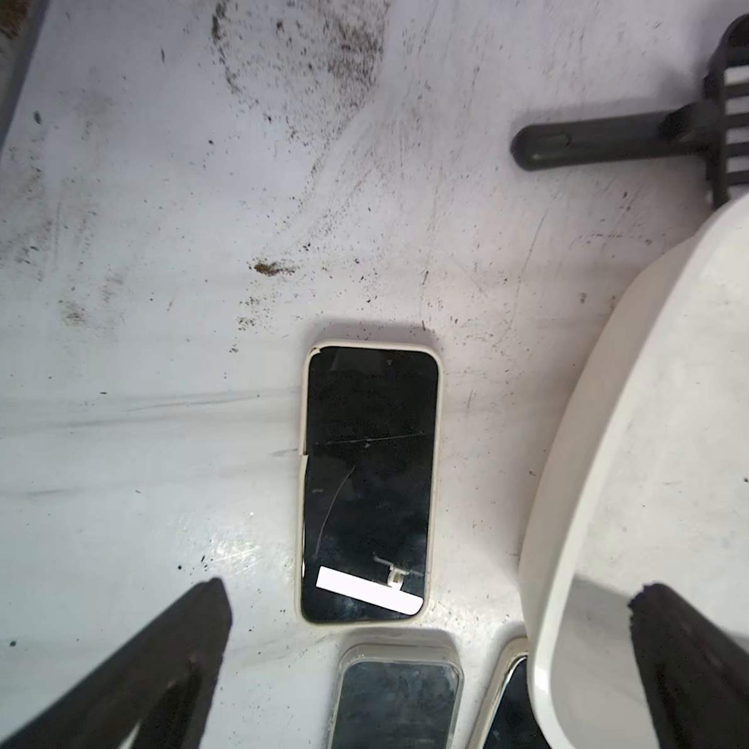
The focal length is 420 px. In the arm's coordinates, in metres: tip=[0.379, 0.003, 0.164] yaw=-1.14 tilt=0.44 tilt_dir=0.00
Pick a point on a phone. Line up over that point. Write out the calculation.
Phone: at (372, 386)
Going straight down, the gripper lands at: (388, 447)
Error right in the image ≈ -0.008 m
Error up in the image ≈ 0.032 m
Image right, in the arm's axes = (cos(yaw), sin(yaw)) = (cos(-1.14), sin(-1.14)) = (0.418, -0.909)
Image up, in the arm's axes = (-sin(yaw), cos(yaw)) = (0.909, 0.418)
Move = error right × image right + error up × image up = -0.008 × (0.418, -0.909) + 0.032 × (0.909, 0.418) = (0.026, 0.021) m
New position = tip + move = (0.379, 0.003) + (0.026, 0.021) = (0.405, 0.024) m
Length of the move = √(0.026² + 0.021²) = 0.033 m
Lined up to begin with (within 0.02 m)? 0.033 ≥ 0.02, so no
